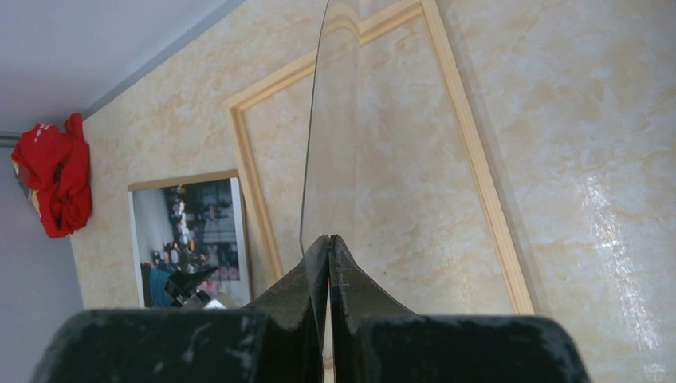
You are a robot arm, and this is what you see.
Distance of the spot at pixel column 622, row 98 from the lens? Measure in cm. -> 32.2
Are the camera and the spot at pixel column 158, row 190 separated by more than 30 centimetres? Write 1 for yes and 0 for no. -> 1
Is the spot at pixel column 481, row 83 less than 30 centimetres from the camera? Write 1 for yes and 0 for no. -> 0
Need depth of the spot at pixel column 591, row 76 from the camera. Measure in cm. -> 33.2
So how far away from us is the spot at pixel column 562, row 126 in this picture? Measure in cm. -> 34.5
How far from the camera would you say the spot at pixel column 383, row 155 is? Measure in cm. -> 43.6
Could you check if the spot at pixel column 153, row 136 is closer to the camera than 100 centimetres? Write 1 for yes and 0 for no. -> 1
